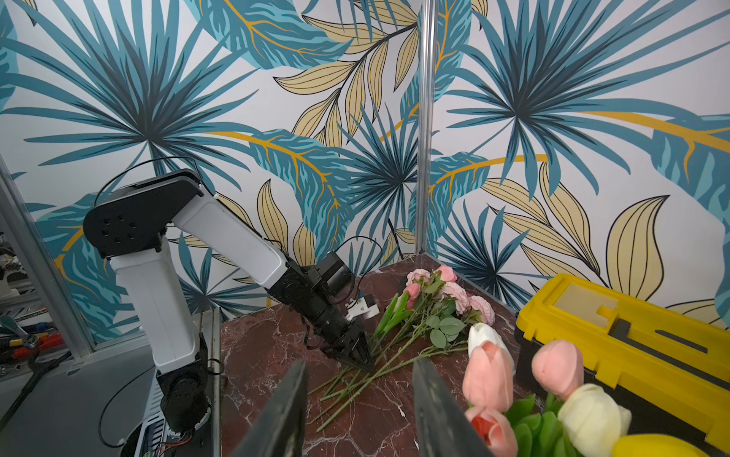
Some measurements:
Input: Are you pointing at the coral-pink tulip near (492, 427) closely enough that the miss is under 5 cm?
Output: no
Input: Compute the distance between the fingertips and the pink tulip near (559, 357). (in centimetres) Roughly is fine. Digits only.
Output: 21
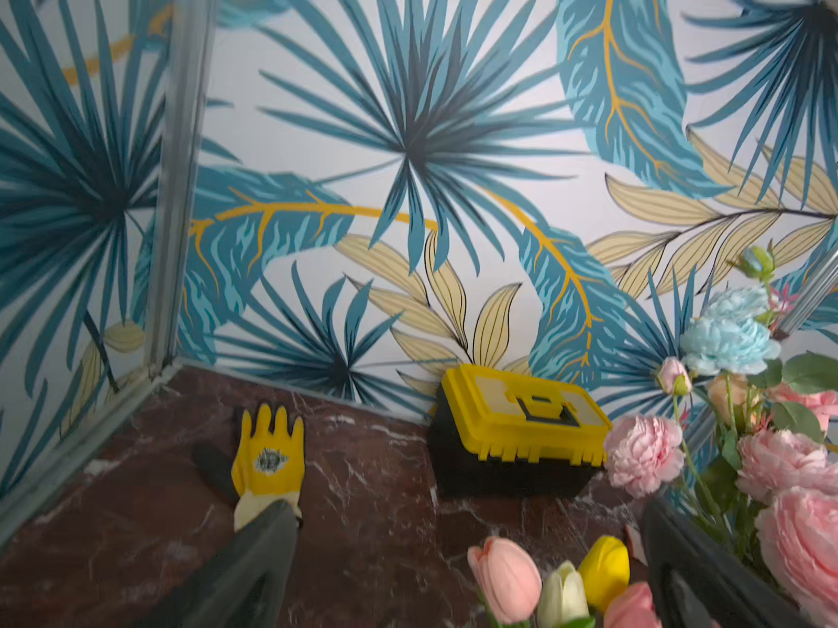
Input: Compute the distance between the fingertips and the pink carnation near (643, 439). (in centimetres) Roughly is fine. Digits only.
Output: 27
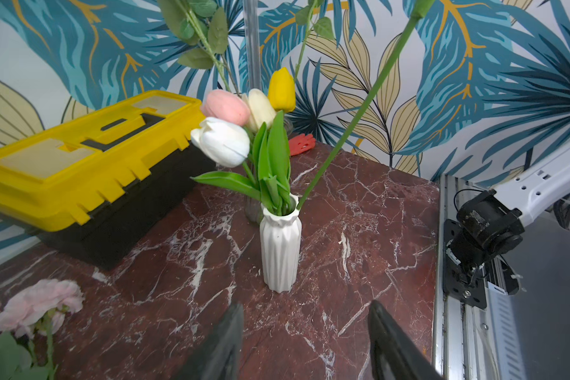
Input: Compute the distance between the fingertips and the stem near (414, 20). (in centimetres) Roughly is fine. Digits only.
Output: 16
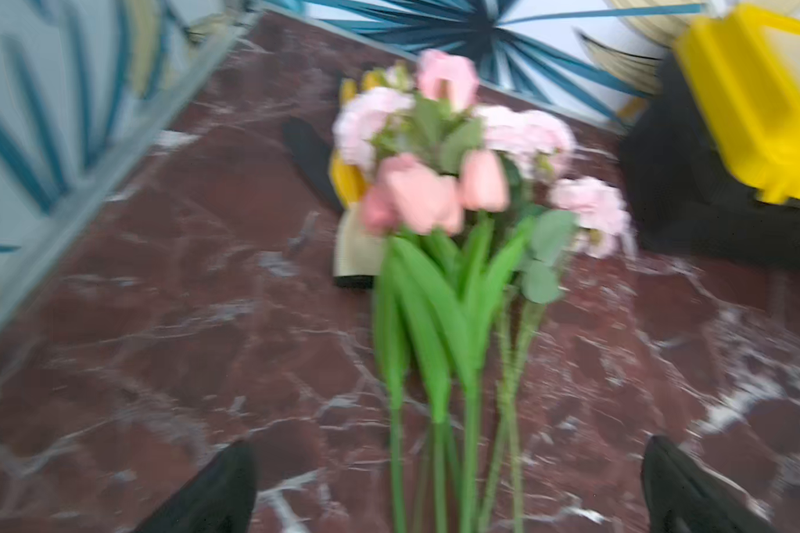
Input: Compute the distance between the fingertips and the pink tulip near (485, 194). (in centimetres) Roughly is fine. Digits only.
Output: 21
